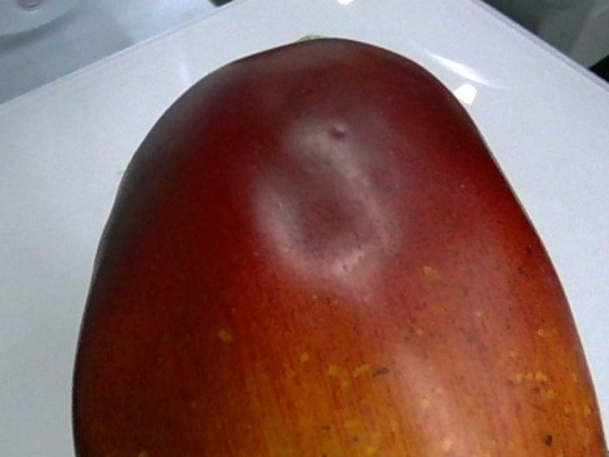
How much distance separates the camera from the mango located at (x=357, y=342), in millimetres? 61
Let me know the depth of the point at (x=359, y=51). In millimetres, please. 85
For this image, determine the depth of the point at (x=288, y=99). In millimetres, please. 76
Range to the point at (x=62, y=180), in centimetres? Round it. 24
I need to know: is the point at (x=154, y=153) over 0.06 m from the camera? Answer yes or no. Yes.
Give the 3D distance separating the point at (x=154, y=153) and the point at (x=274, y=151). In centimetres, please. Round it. 2
